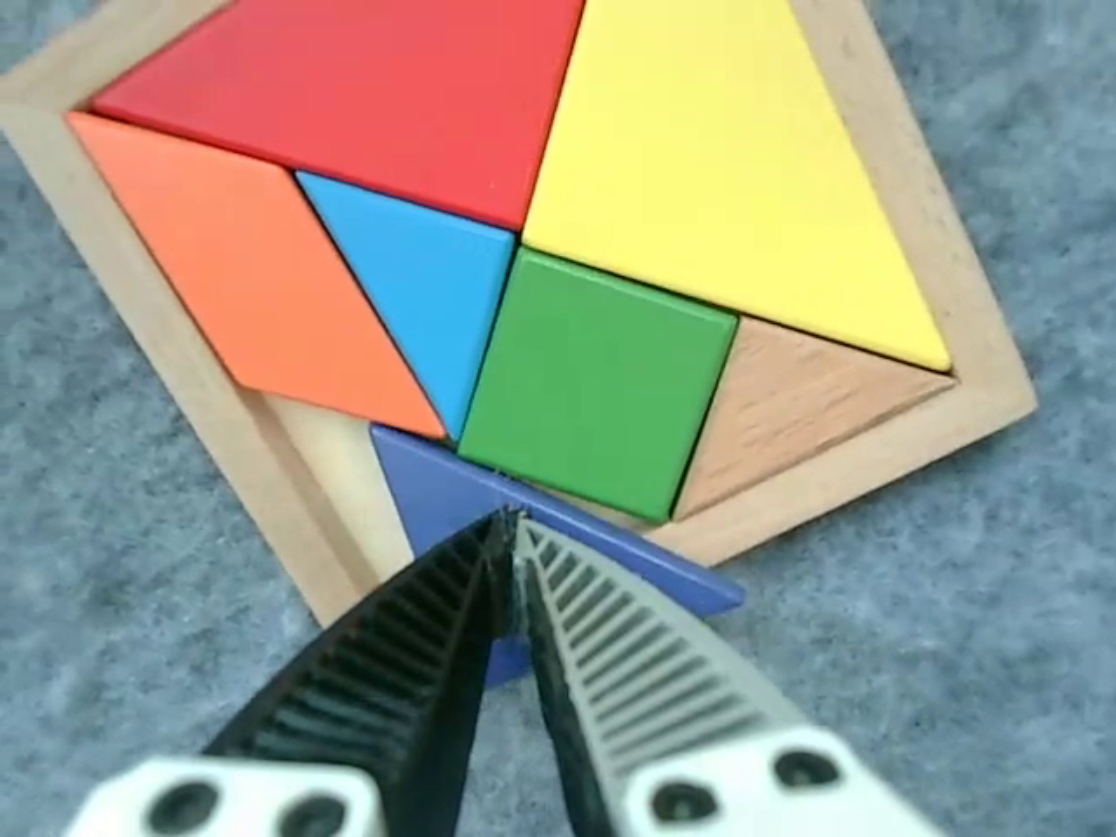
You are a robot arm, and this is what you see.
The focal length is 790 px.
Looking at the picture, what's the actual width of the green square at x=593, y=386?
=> around 1.4 inches
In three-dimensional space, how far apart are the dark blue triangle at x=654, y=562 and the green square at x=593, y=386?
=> around 1.2 inches
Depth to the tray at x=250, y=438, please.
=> around 5.1 inches
